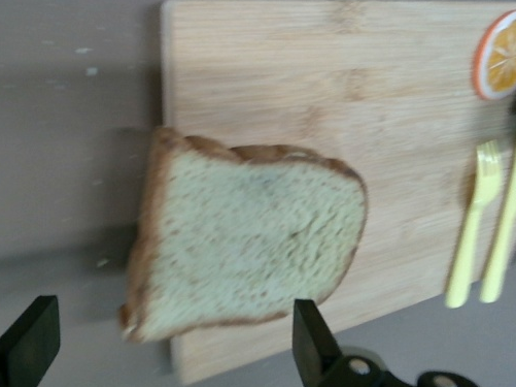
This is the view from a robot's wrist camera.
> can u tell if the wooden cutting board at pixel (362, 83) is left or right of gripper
Right, judging by the image.
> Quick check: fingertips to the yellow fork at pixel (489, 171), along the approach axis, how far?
Approx. 13.1 cm.
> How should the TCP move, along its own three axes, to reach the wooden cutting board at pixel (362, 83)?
Move 10.2 cm to the right, 9.7 cm up and 7.7 cm forward.
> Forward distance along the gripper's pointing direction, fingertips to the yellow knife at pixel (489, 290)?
Around 18.8 cm forward.
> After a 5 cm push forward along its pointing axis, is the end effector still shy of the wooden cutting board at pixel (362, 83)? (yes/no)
yes
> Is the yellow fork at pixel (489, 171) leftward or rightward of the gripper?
Pretty sure it's right.
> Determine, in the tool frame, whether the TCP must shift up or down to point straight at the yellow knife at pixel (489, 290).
To aim directly at the yellow knife at pixel (489, 290), the end effector must shift, in its own frame, down.
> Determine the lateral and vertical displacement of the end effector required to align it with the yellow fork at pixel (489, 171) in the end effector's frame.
The alignment correction needed for the yellow fork at pixel (489, 171) in gripper coordinates is 22.2 cm to the right and 3.8 cm up.
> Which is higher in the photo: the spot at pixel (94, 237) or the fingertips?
In the photo, the spot at pixel (94, 237) appears higher than the fingertips.
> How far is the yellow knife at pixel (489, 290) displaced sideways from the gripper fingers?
My estimate is 27.4 cm to the right.
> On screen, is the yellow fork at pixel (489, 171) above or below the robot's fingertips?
In the picture, the yellow fork at pixel (489, 171) is above the robot's fingertips.
